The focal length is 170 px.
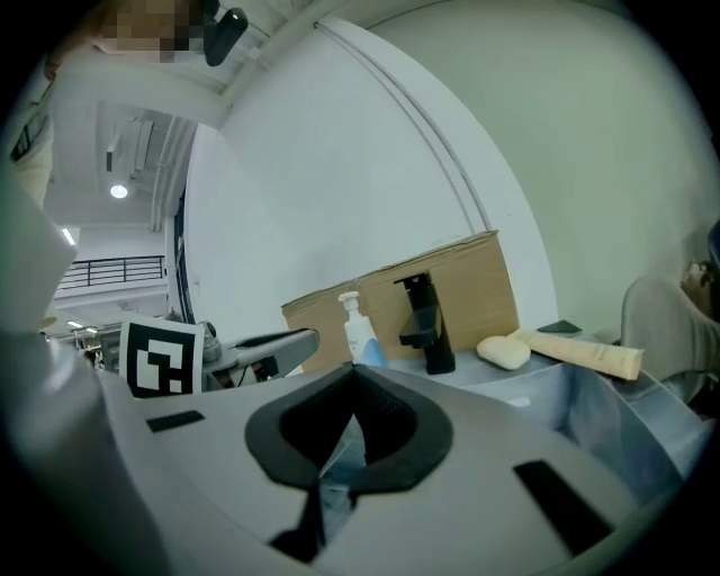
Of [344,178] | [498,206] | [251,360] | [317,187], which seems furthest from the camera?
[317,187]

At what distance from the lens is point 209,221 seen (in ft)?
3.232

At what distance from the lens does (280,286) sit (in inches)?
22.90

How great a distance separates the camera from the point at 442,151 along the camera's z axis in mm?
291

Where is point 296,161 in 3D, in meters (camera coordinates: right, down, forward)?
(-0.221, -0.437, 0.505)

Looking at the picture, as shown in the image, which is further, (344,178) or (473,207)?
(344,178)

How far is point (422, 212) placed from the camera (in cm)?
34.0

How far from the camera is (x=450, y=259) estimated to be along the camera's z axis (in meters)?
0.291

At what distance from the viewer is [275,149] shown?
1.851ft

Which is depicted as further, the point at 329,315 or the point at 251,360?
the point at 329,315

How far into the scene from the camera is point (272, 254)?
23.23 inches

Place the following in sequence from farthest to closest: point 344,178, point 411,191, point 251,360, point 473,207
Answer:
1. point 344,178
2. point 411,191
3. point 473,207
4. point 251,360

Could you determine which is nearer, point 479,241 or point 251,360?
point 251,360

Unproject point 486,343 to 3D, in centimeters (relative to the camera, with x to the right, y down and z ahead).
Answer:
(20.6, 9.5, 23.0)

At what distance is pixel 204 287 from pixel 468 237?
5.764 ft

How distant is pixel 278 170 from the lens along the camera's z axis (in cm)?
55.5

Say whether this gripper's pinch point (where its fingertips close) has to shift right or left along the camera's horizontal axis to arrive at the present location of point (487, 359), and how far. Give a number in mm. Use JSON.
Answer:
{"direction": "right", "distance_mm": 205}

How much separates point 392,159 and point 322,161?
0.753 ft

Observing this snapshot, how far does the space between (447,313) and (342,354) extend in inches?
11.19

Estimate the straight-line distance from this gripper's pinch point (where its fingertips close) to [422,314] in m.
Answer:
0.145

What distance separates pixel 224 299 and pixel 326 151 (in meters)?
0.999

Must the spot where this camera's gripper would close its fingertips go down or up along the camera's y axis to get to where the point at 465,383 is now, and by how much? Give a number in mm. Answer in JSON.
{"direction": "down", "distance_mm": 86}

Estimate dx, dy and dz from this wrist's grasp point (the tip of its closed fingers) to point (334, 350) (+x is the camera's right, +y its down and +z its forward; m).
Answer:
(-0.060, 0.128, 0.342)

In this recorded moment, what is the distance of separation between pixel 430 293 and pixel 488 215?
0.643ft

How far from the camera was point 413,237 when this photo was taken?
0.355 metres

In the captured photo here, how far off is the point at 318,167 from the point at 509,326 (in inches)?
24.95

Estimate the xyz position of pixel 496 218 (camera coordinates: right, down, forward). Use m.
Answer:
(0.255, -0.122, 0.253)
